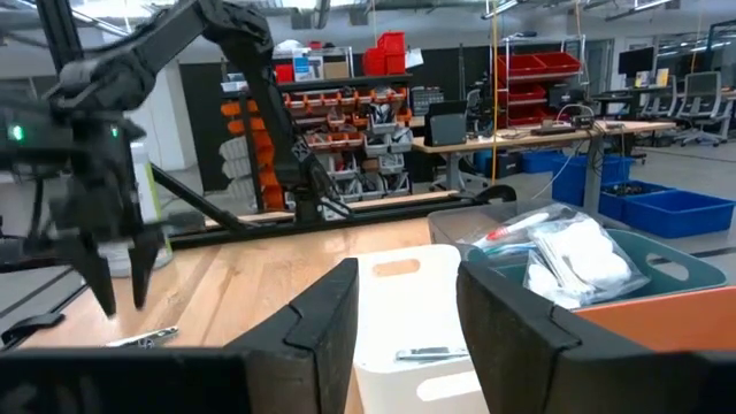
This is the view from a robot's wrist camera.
Of pixel column 465, row 129 and pixel column 438, row 178, the more remote from the camera is pixel column 438, row 178.
In this image, the depth of pixel column 374, row 112 is roughly 8.8 ft.
Of pixel column 360, row 179 and pixel column 328, row 191, the shallower in depth is pixel column 328, row 191.
